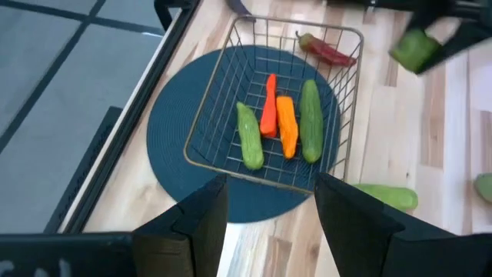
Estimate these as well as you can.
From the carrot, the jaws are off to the left as seen in the photo.
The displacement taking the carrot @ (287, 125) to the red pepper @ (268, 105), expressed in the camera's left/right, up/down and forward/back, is 3.2cm to the left, 4.0cm up and 1.8cm forward.
